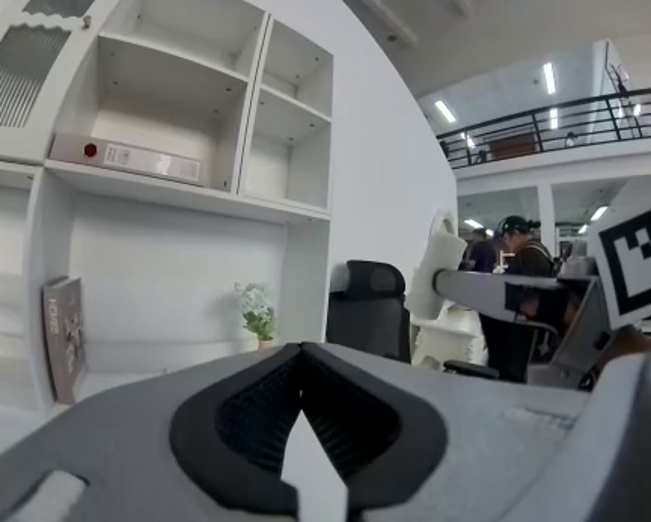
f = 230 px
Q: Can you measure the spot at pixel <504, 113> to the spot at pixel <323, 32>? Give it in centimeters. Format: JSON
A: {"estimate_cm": 530.4}
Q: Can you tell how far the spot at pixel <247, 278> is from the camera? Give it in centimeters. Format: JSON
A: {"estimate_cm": 77.4}
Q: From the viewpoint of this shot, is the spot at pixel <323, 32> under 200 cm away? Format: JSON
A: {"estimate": true}
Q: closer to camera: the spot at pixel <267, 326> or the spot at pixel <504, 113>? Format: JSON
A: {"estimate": "spot at pixel <267, 326>"}
